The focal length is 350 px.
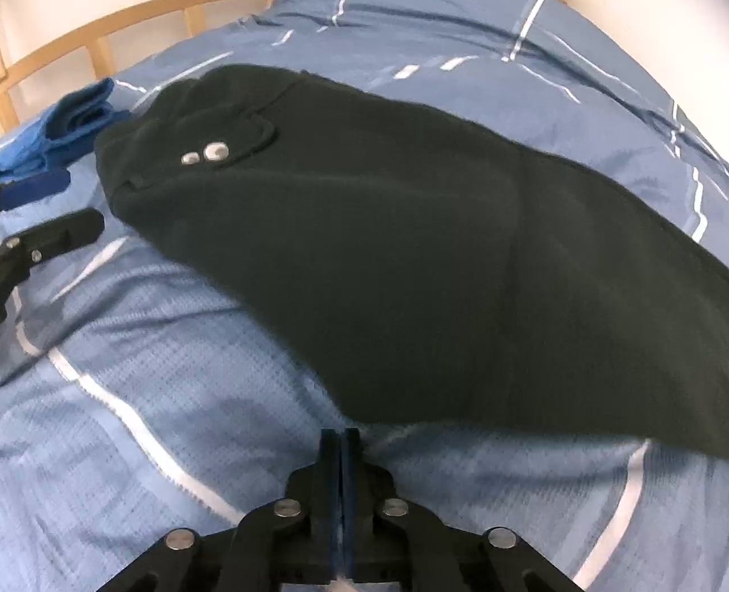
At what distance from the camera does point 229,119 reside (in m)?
0.189

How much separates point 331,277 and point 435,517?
85mm

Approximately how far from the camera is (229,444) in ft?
0.340

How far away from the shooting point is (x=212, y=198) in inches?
5.70

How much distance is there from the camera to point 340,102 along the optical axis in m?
0.200

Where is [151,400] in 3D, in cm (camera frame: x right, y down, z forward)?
(-8.0, 3.7, 10.9)

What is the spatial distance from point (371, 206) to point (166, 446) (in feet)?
0.391

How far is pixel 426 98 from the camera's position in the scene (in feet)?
0.856

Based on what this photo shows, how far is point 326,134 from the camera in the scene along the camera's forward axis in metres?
0.188

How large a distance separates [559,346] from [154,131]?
24.7 centimetres

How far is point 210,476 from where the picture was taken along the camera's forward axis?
0.313 feet

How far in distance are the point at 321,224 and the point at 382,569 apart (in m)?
0.116

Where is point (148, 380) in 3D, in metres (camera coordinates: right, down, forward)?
(-0.084, 0.031, 0.113)

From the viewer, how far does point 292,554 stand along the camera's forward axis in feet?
0.188

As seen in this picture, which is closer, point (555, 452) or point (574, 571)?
point (574, 571)

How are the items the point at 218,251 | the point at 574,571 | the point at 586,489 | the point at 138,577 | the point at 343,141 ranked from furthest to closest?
the point at 343,141 → the point at 218,251 → the point at 586,489 → the point at 574,571 → the point at 138,577

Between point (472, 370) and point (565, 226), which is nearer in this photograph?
point (472, 370)

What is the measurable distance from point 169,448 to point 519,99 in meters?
0.373

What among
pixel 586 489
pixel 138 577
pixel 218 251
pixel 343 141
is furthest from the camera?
pixel 343 141

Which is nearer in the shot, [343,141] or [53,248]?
[53,248]

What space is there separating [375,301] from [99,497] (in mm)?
124

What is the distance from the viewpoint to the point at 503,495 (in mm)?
93

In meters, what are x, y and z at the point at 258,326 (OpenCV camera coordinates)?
(-0.042, 0.012, 0.132)
